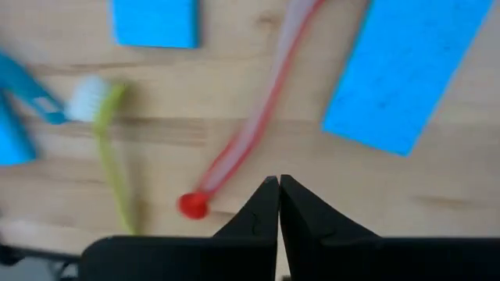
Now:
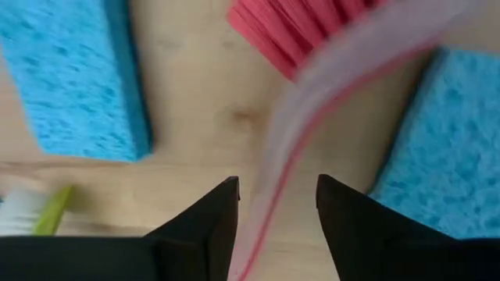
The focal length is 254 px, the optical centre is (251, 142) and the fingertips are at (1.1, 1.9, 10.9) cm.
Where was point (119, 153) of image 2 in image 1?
[180, 39]
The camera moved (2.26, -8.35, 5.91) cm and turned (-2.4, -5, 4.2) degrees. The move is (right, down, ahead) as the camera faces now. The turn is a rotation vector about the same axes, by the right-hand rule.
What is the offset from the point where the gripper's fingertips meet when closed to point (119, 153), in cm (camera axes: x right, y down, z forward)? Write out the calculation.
In image 1: (180, 39)
Lens distortion: small
With the camera's turn undone = (180, 39) rotated by (2.4, 5, -4.2) degrees = (195, 33)
Disparity in y = 33 - 153 = -120 px
Pixels from centre = 33 - 142 = -109 px
Depth = (focal length × move down - pixels from centre × move ahead) / disparity = (254 × (-8.35) - (-109) × 5.91) / (-120) = (-2120.9 - (-644.19)) / (-120) = -1476.71 / (-120) = 12.3 cm
Right of the camera = (x - centre x) × depth / focal length = (119 - 251) × 12.3 / 254 = -6.4 cm
Down from the camera = (y - centre y) × depth / focal length = (153 - 142) × 12.3 / 254 = 0.5 cm
From the fingertips = (right, down, depth) - fingertips = (-6.4, 0.5, 12.3) - (1.1, 1.9, 10.9) = (-7.5, -1.4, 1.4) cm
Would the fingertips close on that exact spot? no
